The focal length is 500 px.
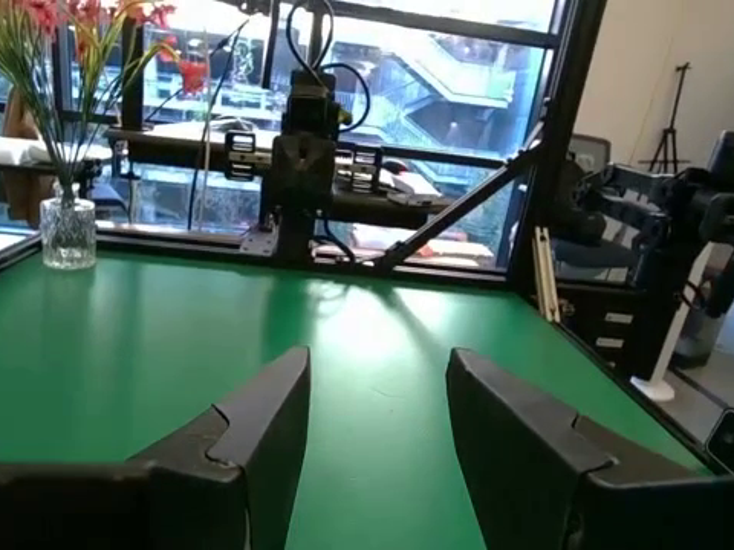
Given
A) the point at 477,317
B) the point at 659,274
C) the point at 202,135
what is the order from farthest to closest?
the point at 202,135 > the point at 659,274 > the point at 477,317

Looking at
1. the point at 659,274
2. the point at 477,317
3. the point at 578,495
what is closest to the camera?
the point at 578,495

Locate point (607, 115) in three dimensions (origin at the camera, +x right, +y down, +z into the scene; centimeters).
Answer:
(161.7, -107.7, 343.4)

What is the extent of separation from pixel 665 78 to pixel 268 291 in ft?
12.125

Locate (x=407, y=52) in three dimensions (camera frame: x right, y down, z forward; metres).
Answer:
(0.275, -1.547, 3.468)

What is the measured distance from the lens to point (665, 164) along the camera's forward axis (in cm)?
351.4

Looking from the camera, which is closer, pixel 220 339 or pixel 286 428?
pixel 286 428

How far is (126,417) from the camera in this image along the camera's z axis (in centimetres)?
36.1

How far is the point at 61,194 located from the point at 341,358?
0.423 meters

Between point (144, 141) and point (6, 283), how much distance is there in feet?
1.917

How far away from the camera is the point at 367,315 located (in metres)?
0.621

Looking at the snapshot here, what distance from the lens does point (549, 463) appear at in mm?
71

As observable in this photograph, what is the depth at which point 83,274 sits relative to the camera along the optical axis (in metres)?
0.610

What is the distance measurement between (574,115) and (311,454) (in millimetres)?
622

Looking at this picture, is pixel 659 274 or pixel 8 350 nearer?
pixel 8 350

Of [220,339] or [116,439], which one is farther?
[220,339]

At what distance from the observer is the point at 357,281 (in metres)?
0.733

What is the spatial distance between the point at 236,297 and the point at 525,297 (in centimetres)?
44.2

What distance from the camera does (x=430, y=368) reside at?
0.514 m

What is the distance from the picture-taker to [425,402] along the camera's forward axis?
1.482 feet

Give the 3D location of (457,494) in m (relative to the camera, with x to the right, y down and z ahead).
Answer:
(0.062, 0.151, 0.342)

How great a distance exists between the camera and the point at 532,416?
0.077 m

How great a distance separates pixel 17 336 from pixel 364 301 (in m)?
0.395
